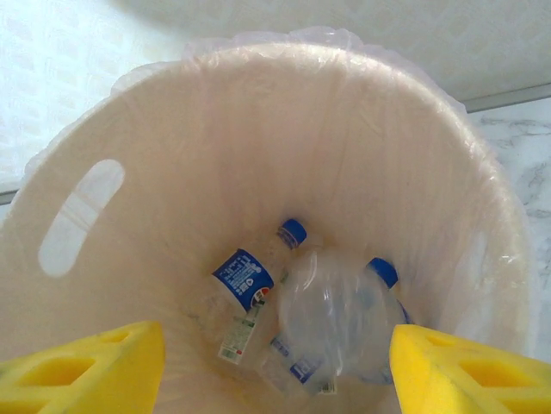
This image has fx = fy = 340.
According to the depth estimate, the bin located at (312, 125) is 10 inches from the camera.
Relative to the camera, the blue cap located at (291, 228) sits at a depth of 15 inches.
